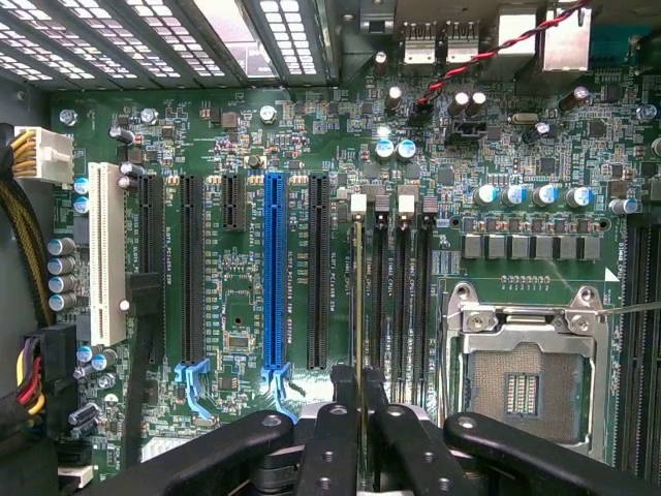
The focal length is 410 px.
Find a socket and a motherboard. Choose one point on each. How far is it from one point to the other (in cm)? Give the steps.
Socket: pixel (522, 383), depth ≈ 18.9 cm
Motherboard: pixel (259, 135), depth ≈ 19.6 cm
Difference in the image plane ≈ 17.1 cm
Depth difference = 19.6 - 18.9 = 0.7 cm
Total distance = sqrt(difference in the image plane^2 + depth difference^2) = sqrt(17.1^2 + 0.7^2) = 17.1 cm
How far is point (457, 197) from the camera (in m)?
0.190
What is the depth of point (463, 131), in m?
0.180
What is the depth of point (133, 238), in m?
0.202
